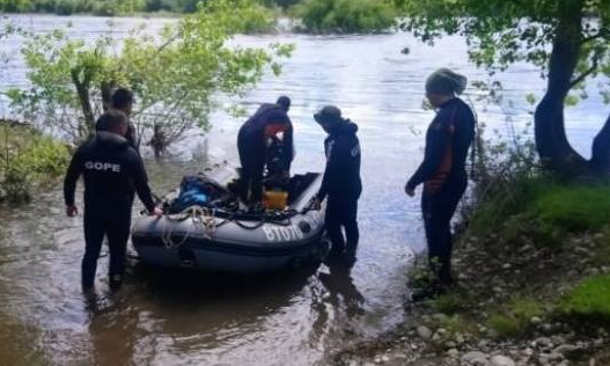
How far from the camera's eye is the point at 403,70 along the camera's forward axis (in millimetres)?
24243

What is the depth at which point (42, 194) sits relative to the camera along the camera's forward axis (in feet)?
32.3

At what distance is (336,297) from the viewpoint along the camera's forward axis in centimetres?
671

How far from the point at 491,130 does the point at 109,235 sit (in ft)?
32.6

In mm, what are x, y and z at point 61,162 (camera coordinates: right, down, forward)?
(-3842, -323, 10859)

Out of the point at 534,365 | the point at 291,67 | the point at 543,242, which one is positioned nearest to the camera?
the point at 534,365

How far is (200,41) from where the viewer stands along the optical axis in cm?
1143

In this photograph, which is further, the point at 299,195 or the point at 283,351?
the point at 299,195

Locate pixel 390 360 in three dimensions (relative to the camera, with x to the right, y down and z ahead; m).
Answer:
(0.60, 1.25, 4.92)

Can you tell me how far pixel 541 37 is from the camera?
8120 mm

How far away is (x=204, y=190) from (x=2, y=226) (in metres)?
2.73

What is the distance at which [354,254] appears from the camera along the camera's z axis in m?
7.96

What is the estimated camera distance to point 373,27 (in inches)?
1634

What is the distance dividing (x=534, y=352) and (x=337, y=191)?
319cm

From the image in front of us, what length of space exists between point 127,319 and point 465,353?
9.18 ft

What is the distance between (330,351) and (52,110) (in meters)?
8.07

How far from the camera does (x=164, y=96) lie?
11960 millimetres

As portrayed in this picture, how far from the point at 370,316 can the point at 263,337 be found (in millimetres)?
1079

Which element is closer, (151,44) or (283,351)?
(283,351)

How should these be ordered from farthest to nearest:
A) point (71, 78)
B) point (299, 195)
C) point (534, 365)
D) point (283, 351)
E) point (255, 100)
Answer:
point (255, 100) > point (71, 78) > point (299, 195) > point (283, 351) > point (534, 365)

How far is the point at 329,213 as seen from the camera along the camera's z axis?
7702 mm

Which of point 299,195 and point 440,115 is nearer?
point 440,115

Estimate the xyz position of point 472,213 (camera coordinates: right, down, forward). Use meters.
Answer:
(1.93, 0.36, 8.26)
